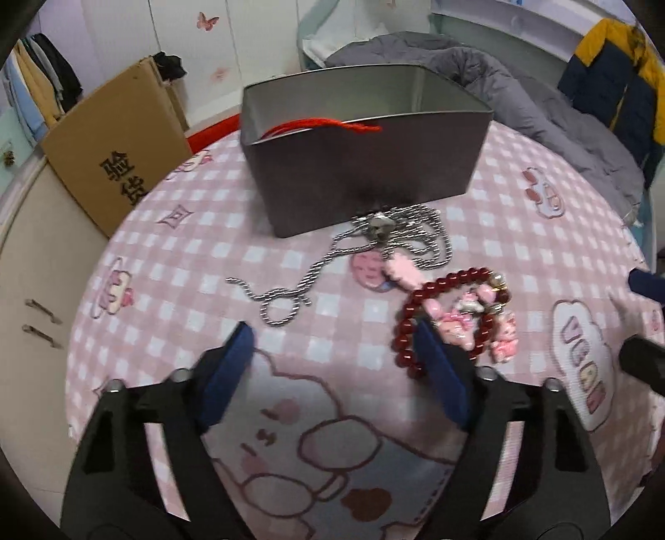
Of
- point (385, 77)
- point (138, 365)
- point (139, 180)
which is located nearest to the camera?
point (138, 365)

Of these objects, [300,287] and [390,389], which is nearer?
[390,389]

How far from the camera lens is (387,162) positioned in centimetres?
12.7

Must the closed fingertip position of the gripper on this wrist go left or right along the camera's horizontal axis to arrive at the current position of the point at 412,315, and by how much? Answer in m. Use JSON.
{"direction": "right", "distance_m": 0.037}

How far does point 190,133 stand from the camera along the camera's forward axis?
37.96 inches

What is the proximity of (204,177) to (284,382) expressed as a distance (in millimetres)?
178

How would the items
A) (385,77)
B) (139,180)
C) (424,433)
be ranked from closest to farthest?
(424,433) < (385,77) < (139,180)

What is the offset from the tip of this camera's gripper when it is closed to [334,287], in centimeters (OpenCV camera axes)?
(0.0, -1.8, 0.4)

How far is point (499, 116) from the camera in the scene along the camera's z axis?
23.88 inches

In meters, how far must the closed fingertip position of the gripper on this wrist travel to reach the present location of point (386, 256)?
0.047

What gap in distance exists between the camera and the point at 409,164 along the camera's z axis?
0.434ft

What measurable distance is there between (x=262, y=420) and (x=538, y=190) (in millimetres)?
263

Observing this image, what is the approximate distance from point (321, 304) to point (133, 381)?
0.128 meters

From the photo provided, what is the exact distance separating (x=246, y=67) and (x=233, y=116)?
0.434 metres

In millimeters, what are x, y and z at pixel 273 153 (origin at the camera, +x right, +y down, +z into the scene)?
(-27, -46, 105)

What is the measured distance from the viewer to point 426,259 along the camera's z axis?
13.9 centimetres

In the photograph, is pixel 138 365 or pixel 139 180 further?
pixel 139 180

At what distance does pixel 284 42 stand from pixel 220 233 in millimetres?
1566

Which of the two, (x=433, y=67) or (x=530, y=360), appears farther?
(x=433, y=67)

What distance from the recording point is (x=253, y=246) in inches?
6.01

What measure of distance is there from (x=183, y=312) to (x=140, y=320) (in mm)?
38

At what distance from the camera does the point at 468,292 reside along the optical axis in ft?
0.407

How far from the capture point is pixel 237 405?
102 mm

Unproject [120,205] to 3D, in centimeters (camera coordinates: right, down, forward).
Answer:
(-76.2, -18.0, 66.4)

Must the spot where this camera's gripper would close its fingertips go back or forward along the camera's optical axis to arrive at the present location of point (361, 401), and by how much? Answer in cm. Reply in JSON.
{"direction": "back", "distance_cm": 2.8}

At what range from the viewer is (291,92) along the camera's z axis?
15.9cm

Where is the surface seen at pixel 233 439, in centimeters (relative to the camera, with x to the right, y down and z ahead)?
(-4.8, 8.8, 9.2)
